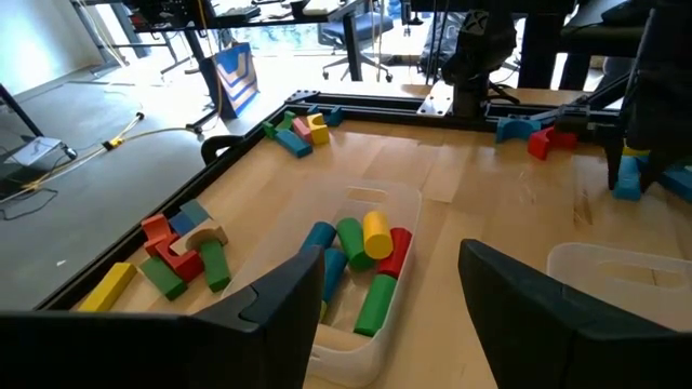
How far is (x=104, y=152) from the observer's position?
2.829 meters

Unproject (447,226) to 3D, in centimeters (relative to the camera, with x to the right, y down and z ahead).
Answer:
(12.1, 3.5, 43.3)

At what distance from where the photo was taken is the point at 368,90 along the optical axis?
758 mm

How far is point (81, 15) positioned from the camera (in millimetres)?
3935

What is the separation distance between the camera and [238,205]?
0.528 meters

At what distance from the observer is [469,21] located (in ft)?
1.669

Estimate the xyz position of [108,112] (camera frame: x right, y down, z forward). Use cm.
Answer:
(-241.2, -85.2, 347.3)

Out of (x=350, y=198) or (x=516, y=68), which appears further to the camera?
(x=516, y=68)

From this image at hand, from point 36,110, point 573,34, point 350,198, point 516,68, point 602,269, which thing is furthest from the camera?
point 36,110

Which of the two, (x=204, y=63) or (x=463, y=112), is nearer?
(x=463, y=112)

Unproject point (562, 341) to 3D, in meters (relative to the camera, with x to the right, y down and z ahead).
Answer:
(0.037, 0.025, 0.060)

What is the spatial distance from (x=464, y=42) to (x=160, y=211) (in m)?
0.516

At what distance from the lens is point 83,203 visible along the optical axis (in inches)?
89.93

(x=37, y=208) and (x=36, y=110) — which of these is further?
(x=36, y=110)

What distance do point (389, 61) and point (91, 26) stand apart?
3485 millimetres

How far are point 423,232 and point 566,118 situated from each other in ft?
0.926

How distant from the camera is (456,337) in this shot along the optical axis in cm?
32.2

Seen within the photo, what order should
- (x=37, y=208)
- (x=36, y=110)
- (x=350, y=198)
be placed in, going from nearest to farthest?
1. (x=350, y=198)
2. (x=37, y=208)
3. (x=36, y=110)

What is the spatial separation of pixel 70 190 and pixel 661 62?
3.087 meters

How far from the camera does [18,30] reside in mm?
3748

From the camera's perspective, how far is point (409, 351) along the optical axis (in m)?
0.319

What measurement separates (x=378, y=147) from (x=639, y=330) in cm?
55.0

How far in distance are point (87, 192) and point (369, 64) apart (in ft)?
7.488
